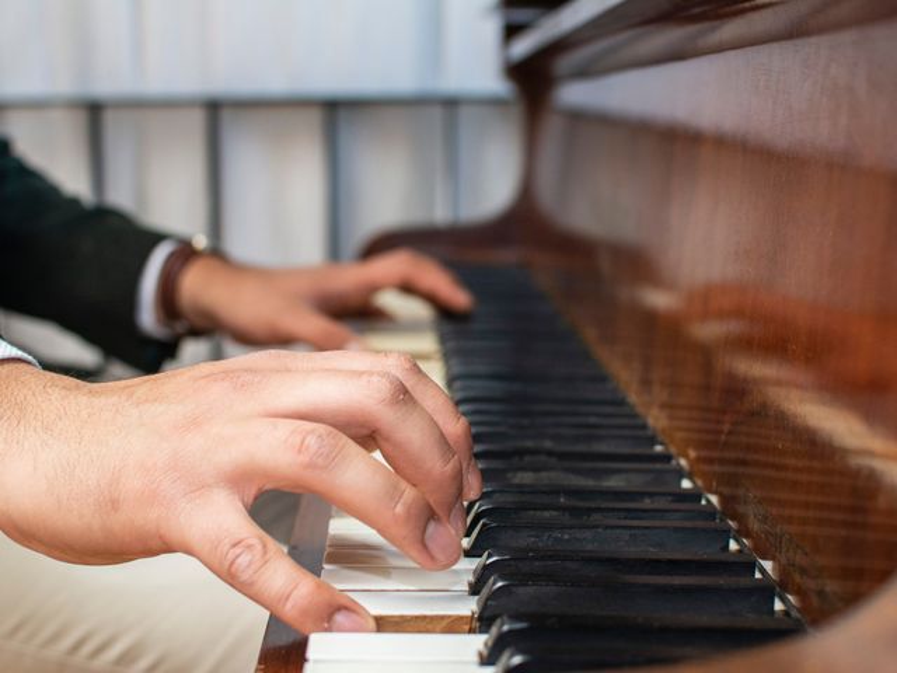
(1) Could you estimate how far the white shirt cuff at pixel (152, 292) is from the camera in m?
Solution: 1.133
(2) Could you estimate how far the black piano key at pixel (635, 631) is from the camera in m?
Solution: 0.587
(3) Could you estimate how far the white piano key at pixel (394, 647) is from the camera in m?
Solution: 0.594
